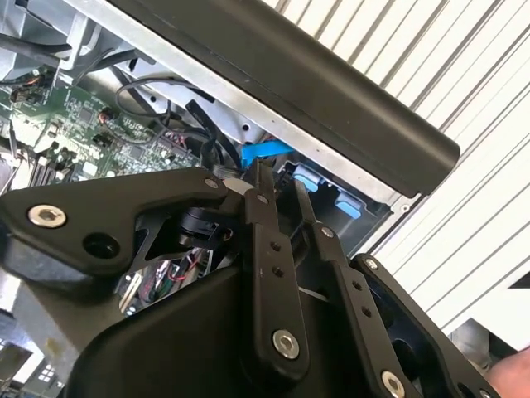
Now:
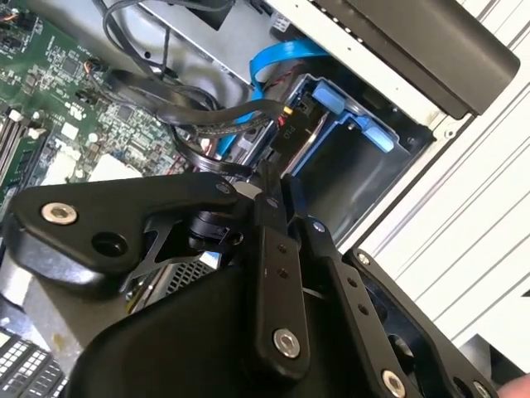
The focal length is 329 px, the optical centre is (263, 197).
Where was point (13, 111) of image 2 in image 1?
[41, 157]
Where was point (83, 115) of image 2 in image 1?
[100, 155]
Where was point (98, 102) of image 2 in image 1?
[113, 143]
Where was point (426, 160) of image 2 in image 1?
[386, 226]
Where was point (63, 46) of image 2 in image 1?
[79, 97]
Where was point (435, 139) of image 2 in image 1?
[392, 212]
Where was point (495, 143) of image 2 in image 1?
[474, 162]
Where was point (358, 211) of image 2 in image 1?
hidden
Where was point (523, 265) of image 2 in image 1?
[503, 266]
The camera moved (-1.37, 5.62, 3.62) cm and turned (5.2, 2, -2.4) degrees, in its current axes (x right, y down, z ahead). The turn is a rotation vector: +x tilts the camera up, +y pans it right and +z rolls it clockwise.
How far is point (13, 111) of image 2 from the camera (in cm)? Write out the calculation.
In image 1: (41, 157)
Lens distortion: small
Corrected for the turn = (41, 157) rotated by (-5.2, -2, 2.4) degrees = (27, 177)
Shift in y = 177 − 111 = 66 px
Pixels from centre = 177 − 197 = -20 px
Depth = (focal length × move down − pixels from centre × move ahead) / shift = (329 × 5.62 − (-20) × 3.62) / 66 = (1848.98 − (-72.4)) / 66 = 1921.38 / 66 = 29.1 cm
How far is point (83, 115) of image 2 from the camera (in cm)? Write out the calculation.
In image 1: (100, 155)
Lens distortion: small
Corrected for the turn = (100, 155) rotated by (-5.2, -2, 2.4) degrees = (88, 178)
Shift in y = 178 − 115 = 63 px
Pixels from centre = 178 − 197 = -19 px
Depth = (focal length × move down − pixels from centre × move ahead) / shift = (329 × 5.62 − (-19) × 3.62) / 63 = (1848.98 − (-68.78)) / 63 = 1917.76 / 63 = 30.4 cm
